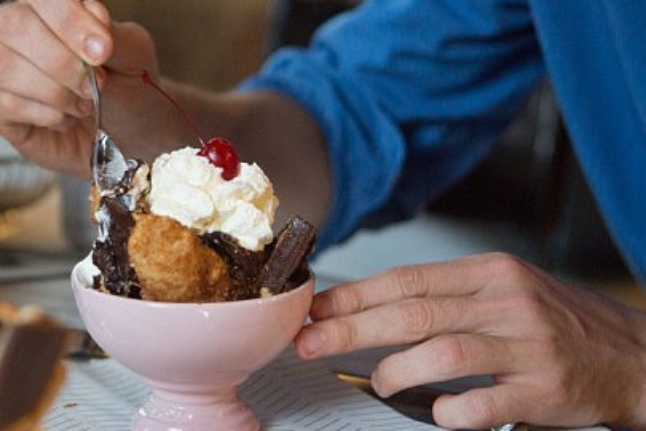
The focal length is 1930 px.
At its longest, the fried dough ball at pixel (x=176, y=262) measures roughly 54 mm.
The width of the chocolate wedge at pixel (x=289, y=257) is 20 mm.
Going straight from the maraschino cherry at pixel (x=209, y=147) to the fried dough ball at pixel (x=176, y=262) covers 75 mm.
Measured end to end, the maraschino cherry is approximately 69 mm.
